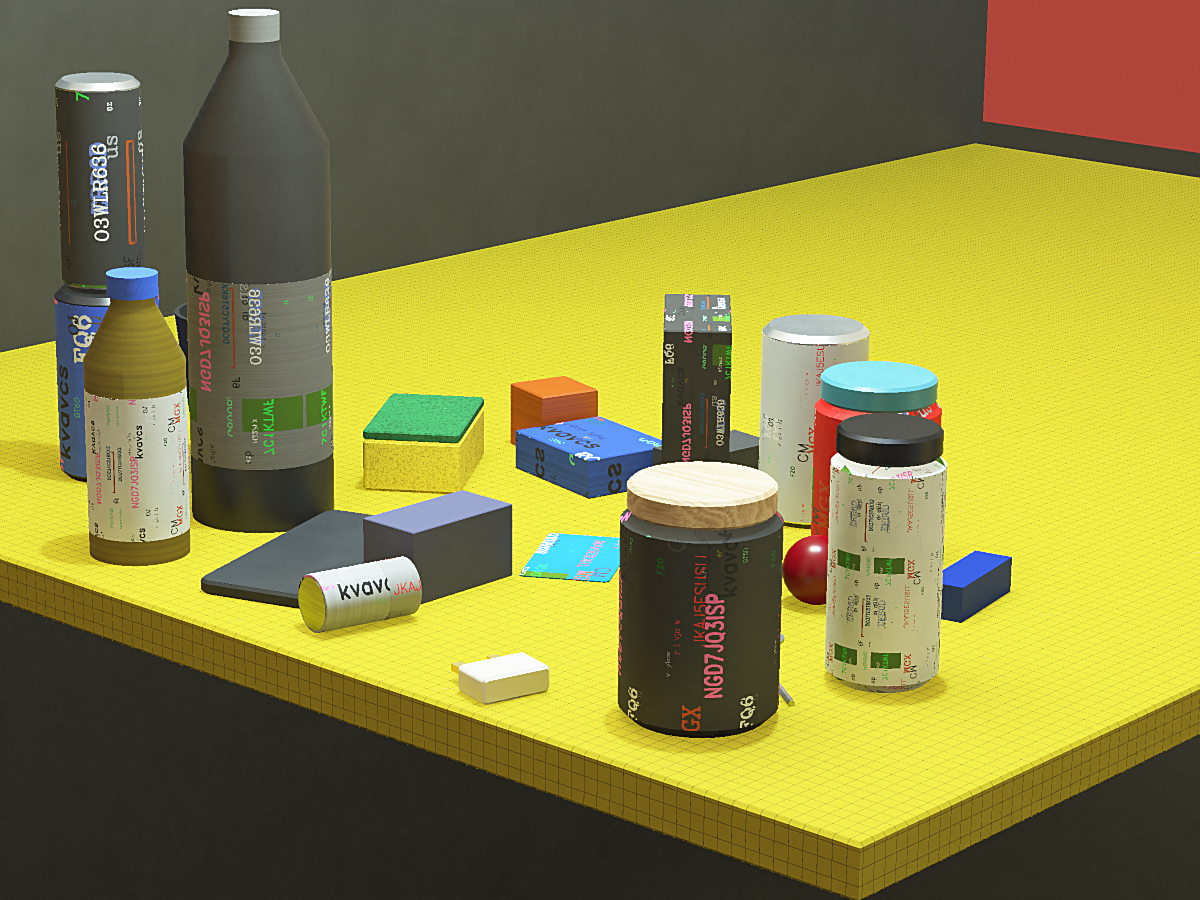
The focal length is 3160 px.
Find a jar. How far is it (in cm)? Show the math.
Pixel: (700, 599)
Opposite edges: (696, 737), (703, 462)
Apparent size = √((703 - 696)² + (737 - 462)²) = 275 px
Real size ≈ 14.1 cm
Distance from the camera = focal length × real size / apparent size = 3160 × 14.1 / 275 = 162.0 cm
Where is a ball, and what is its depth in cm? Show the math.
Pixel: (807, 569)
Opposite edges: (805, 537), (805, 602)
Apparent size = 602 - 537 = 65 px
Real size ≈ 3.7 cm
Distance from the camera = focal length × real size / apparent size = 3160 × 3.7 / 65 = 179.9 cm
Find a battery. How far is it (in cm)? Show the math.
Pixel: (359, 594)
Opposite edges: (299, 606), (420, 582)
Apparent size = √((420 - 299)² + (606 - 582)²) = 123 px
Real size ≈ 6.9 cm
Distance from the camera = focal length × real size / apparent size = 3160 × 6.9 / 123 = 177.3 cm
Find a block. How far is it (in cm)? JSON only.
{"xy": [974, 584], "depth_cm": 178.4}
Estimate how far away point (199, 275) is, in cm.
189.7
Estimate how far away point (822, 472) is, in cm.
183.9
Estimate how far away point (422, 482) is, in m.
2.009
